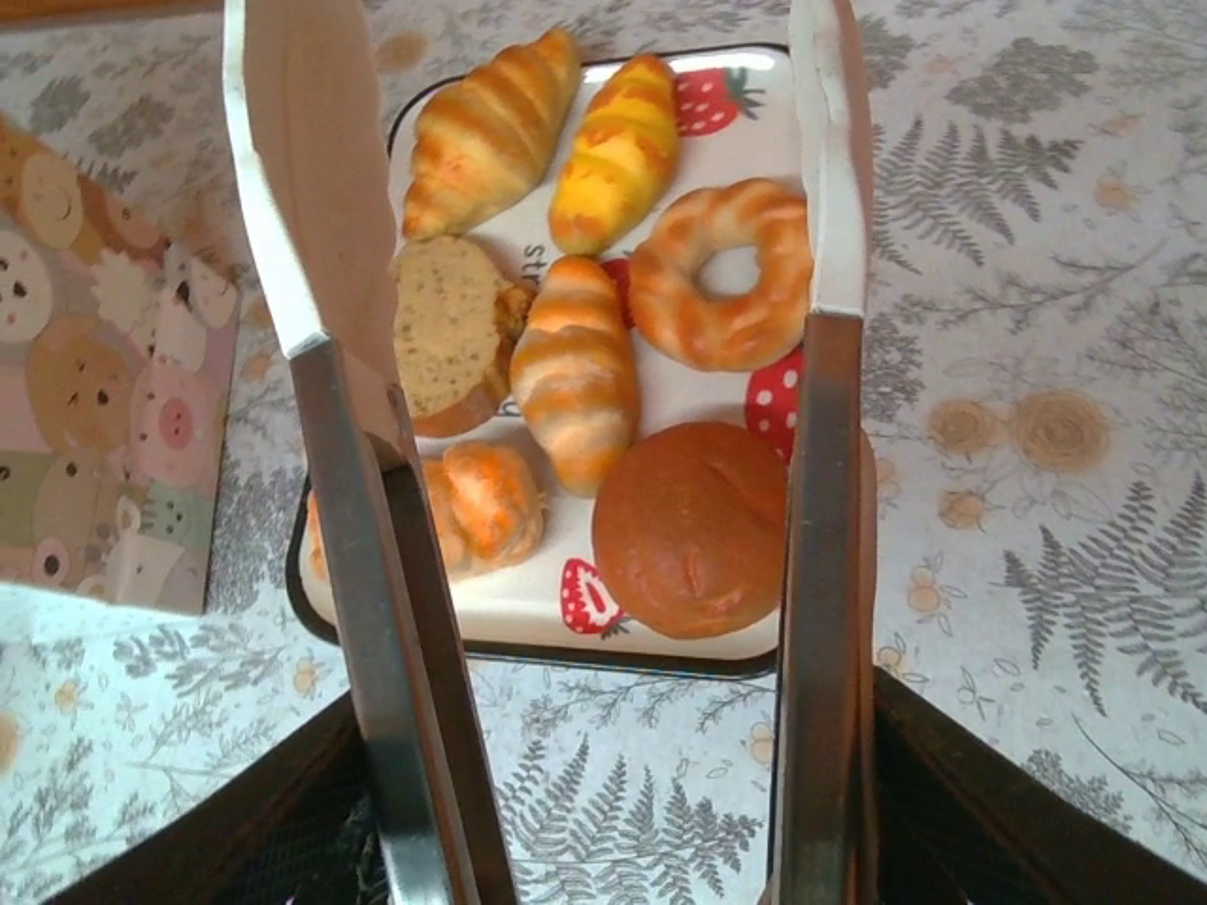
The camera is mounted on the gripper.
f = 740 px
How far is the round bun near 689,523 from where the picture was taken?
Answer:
295 mm
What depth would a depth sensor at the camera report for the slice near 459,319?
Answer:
389 mm
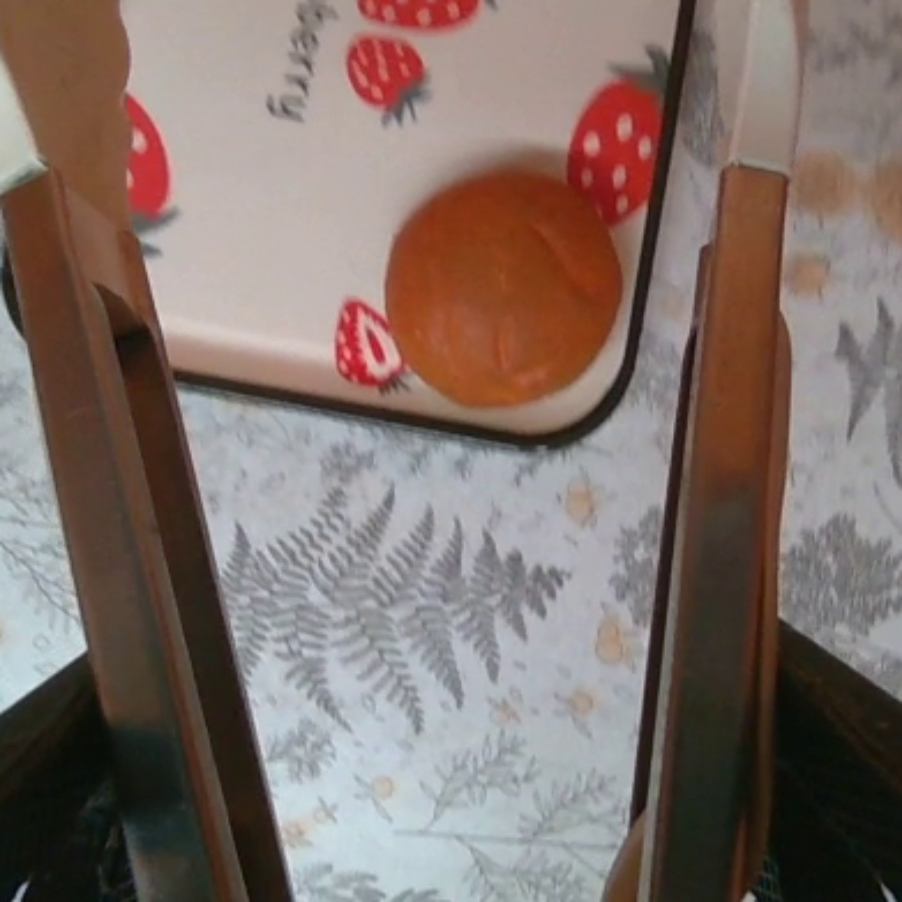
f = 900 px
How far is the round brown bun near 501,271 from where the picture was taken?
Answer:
332 mm
